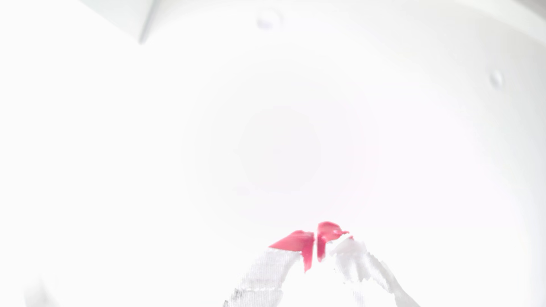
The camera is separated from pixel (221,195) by 40.3 centimeters.
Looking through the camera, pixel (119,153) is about 39.6 centimeters away.
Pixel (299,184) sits 40.3 centimeters from the camera.
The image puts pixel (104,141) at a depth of 39.3 centimeters.
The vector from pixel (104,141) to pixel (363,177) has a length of 32.5 centimeters.
